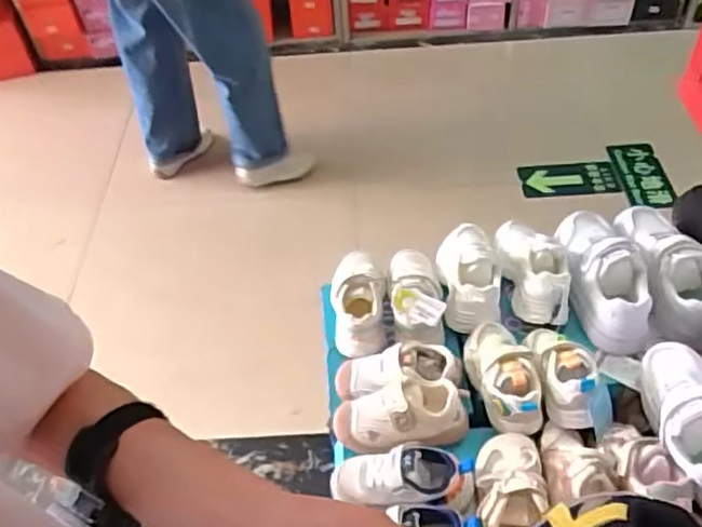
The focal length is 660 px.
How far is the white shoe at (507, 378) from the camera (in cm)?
86.4
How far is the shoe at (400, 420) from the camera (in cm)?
84.5
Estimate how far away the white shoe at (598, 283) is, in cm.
94.5
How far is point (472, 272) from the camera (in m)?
0.934
